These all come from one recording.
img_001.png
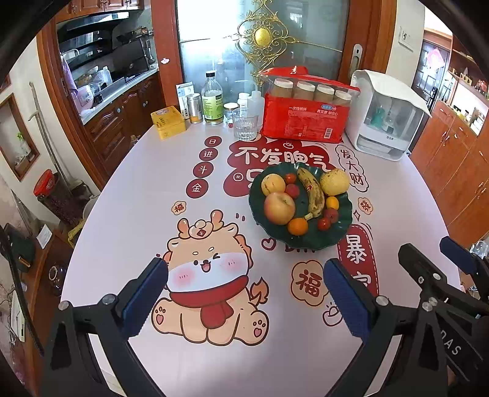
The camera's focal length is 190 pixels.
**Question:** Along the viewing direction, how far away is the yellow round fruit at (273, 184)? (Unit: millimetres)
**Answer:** Approximately 385 mm.

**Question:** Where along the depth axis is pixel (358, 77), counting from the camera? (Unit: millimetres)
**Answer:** It's about 434 mm away.

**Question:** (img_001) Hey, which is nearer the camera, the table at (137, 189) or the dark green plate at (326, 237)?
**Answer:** The dark green plate is closer.

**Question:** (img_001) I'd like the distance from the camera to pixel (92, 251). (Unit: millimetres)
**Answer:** About 333 mm from the camera.

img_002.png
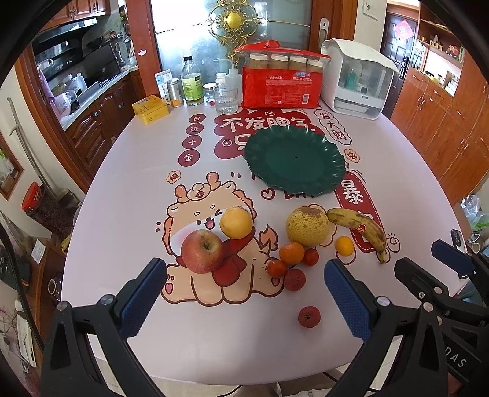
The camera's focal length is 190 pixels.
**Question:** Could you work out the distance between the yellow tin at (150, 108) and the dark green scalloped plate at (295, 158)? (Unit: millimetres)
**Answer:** approx 513 mm

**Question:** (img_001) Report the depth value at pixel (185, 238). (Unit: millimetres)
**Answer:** It's roughly 366 mm from the lens.

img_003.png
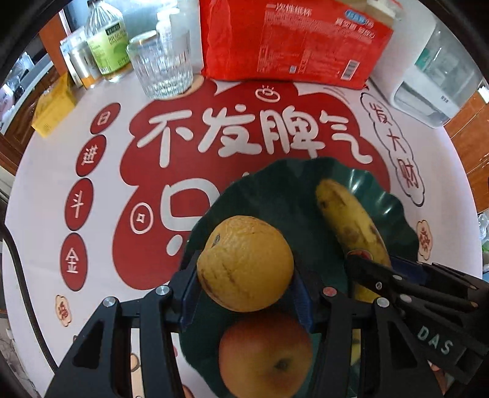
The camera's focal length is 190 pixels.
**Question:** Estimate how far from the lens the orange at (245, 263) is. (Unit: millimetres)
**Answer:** Estimated at 81 mm.

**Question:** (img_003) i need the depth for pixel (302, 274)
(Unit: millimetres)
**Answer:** Around 90 mm.

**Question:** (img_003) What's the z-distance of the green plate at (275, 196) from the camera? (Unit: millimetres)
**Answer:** Its depth is about 148 mm.

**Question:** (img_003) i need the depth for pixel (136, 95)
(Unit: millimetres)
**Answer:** It's about 210 mm away.

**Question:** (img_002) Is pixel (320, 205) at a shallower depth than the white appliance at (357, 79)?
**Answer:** Yes

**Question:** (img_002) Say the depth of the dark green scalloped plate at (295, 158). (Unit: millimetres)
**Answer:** I'd say 419 mm.

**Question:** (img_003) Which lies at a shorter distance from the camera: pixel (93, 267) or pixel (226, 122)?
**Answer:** Pixel (93, 267) is closer to the camera.

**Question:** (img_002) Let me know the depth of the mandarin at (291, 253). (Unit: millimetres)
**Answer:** The mandarin at (291, 253) sits about 268 mm away.

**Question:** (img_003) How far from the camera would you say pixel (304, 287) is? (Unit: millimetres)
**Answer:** Depth: 81 mm.

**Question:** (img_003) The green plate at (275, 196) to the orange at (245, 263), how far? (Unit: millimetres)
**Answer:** 79 mm

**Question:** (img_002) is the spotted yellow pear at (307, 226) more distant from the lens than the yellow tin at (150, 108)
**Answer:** No

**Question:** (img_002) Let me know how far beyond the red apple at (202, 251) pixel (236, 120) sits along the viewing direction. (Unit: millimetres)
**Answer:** Around 280 mm, I think.

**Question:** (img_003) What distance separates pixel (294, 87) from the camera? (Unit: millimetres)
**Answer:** Approximately 226 mm.

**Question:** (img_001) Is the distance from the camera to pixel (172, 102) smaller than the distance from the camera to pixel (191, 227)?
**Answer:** No

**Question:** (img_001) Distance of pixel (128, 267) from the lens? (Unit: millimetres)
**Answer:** Close to 320 mm.

